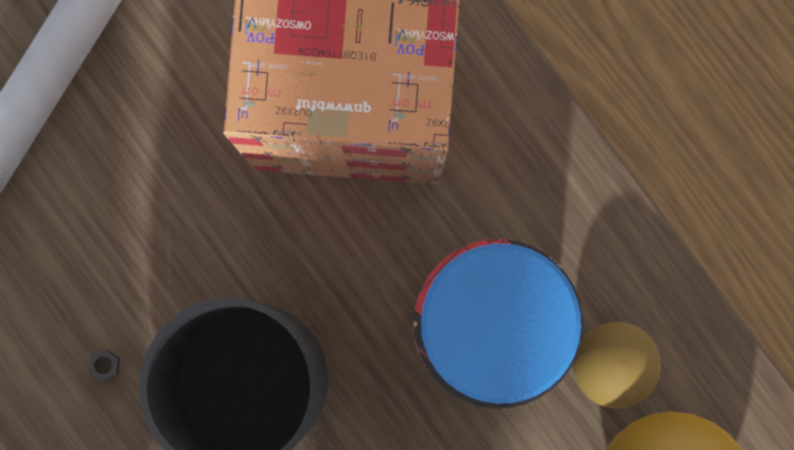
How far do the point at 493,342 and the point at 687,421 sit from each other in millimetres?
139

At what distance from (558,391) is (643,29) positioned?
2.346ft

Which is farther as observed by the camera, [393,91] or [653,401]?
[653,401]

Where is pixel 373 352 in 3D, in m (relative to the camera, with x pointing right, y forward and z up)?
(-0.011, 0.841, -0.060)

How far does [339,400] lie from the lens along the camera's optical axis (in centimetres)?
83.9

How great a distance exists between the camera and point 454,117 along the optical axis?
0.848 meters

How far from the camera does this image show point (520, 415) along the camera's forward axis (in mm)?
839

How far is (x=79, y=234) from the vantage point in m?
0.844

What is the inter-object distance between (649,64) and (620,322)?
68.9 cm

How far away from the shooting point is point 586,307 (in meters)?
0.842

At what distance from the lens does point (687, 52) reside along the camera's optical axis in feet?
4.915

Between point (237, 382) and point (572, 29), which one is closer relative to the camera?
point (237, 382)

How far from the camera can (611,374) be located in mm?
801

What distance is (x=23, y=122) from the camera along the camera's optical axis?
2.704ft

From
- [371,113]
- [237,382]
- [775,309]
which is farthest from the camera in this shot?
[775,309]

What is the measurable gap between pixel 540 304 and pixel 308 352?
10.0 cm

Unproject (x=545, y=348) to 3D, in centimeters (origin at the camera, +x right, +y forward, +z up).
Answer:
(5.8, 69.5, -4.8)
